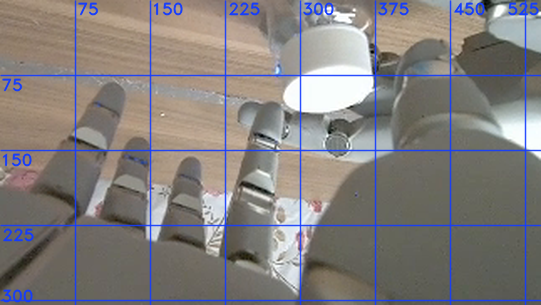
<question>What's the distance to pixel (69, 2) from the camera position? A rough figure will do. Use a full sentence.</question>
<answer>The camera is separated from pixel (69, 2) by 0.26 metres.</answer>
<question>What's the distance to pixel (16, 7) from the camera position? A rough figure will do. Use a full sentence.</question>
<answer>The camera sees pixel (16, 7) at a depth of 0.25 metres.</answer>
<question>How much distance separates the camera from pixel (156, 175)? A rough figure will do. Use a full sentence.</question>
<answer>The range from the camera to pixel (156, 175) is 0.55 metres.</answer>
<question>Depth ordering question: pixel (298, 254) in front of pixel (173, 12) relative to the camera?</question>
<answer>No</answer>
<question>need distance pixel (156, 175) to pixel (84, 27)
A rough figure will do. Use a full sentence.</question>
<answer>In the real scene, pixel (156, 175) and pixel (84, 27) are separated by 0.30 metres, point to point.</answer>
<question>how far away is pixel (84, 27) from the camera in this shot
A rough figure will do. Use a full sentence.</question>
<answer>The photo places pixel (84, 27) at a depth of 0.28 metres.</answer>
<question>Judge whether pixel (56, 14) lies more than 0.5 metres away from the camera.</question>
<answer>No</answer>
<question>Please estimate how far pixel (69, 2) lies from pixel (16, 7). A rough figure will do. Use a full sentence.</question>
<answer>As the crow flies, pixel (69, 2) to pixel (16, 7) is 0.04 metres.</answer>
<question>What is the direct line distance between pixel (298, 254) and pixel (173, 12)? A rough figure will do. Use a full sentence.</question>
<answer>The direct distance between pixel (298, 254) and pixel (173, 12) works out to 0.48 metres.</answer>
